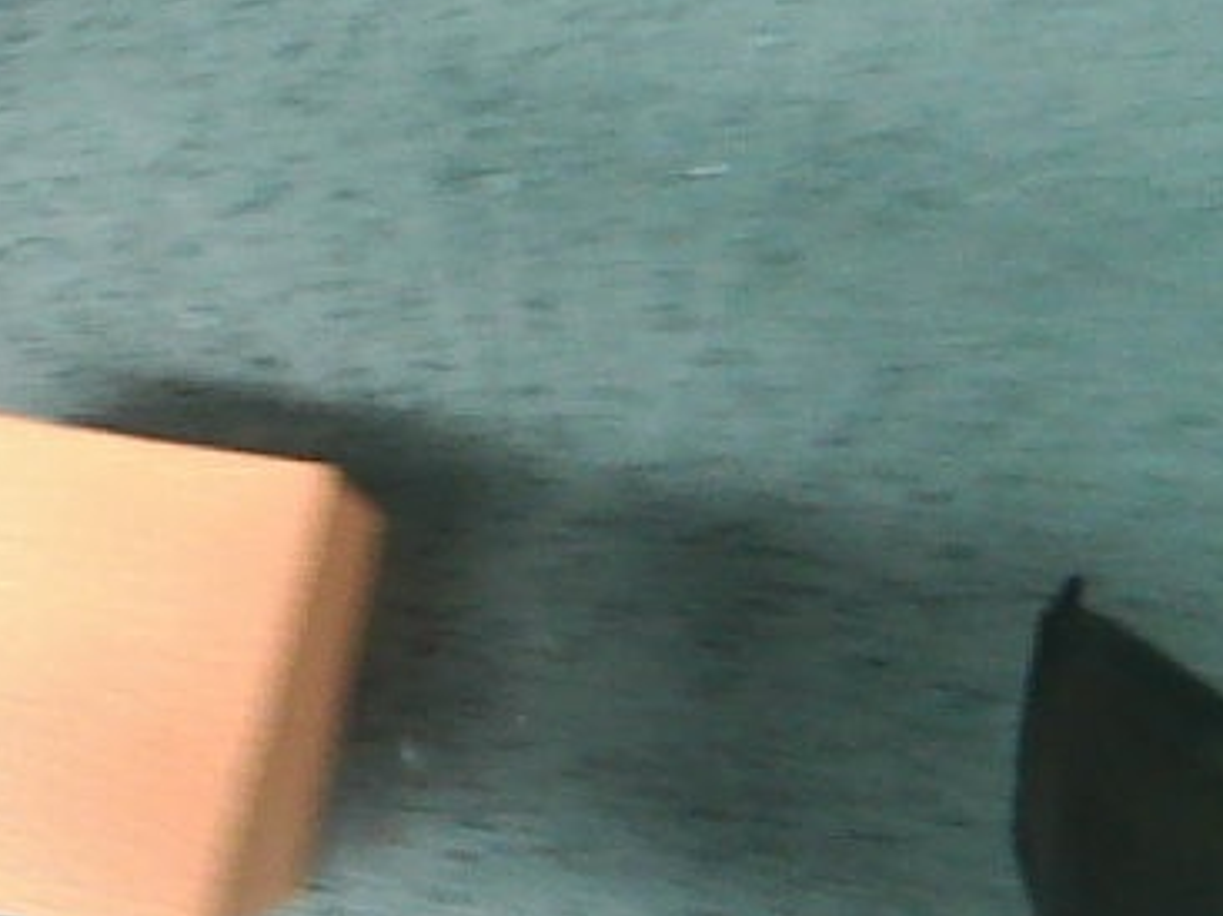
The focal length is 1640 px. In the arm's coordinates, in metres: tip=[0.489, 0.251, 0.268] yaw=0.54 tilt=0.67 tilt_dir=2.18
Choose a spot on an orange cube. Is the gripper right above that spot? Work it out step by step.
Orange cube: pixel (125, 616)
Going straight down, the gripper lands at: (536, 797)
Error right in the picture ≈ -0.048 m
Error up in the picture ≈ 0.021 m
Picture right, in the arm's axes = (cos(yaw), sin(yaw)) = (cos(0.54), sin(0.54)) = (0.858, 0.514)
Picture up, in the arm's axes = (-sin(yaw), cos(yaw)) = (-0.514, 0.858)
Move = error right * picture right + error up * picture up = -0.048 * (0.858, 0.514) + 0.021 * (-0.514, 0.858) = (-0.052, -0.007) m
Goal = tip + move = (0.489, 0.251) + (-0.052, -0.007) = (0.437, 0.244) m
Length of the move = sqrt((-0.052)^2 + (-0.007)^2) = 0.052 m
Lined up (within 0.02 m)? 0.052 >= 0.02, so no
